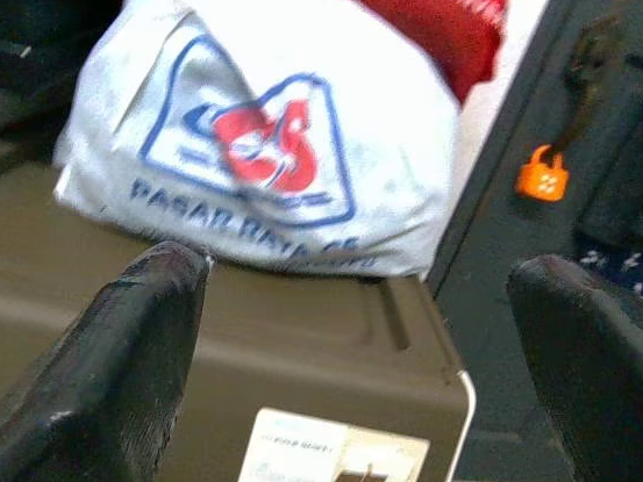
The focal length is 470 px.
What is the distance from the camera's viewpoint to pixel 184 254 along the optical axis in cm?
9.6

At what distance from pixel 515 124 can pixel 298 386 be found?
1.954ft

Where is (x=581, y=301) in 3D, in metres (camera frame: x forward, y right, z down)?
(0.076, 0.042, 0.010)

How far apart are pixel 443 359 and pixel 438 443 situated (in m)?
0.05

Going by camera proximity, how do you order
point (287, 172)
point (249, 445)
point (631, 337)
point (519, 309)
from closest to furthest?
point (631, 337)
point (519, 309)
point (249, 445)
point (287, 172)

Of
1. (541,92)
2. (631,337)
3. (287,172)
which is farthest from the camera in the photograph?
(541,92)

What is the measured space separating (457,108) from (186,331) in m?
0.43

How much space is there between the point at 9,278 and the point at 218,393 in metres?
0.14

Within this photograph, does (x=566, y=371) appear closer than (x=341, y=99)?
Yes

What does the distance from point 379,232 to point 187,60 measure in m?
0.18

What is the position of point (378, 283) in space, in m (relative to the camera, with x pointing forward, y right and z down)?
(0.395, 0.047, 0.036)

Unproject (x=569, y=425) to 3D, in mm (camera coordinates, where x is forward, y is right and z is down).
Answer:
(80, 42, 31)

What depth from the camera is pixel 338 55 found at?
1.177ft

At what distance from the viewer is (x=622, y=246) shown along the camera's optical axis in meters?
0.78

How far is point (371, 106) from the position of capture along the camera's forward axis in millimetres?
359

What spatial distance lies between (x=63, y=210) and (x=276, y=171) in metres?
0.18

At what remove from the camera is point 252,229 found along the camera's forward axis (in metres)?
0.35

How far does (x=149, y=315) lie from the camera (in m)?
0.07

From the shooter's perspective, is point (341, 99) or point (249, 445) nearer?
point (249, 445)

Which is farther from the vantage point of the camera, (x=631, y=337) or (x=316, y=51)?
(x=316, y=51)

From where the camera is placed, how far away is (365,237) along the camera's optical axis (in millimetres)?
360

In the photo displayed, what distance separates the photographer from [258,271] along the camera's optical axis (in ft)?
1.21

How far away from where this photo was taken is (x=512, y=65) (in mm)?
684
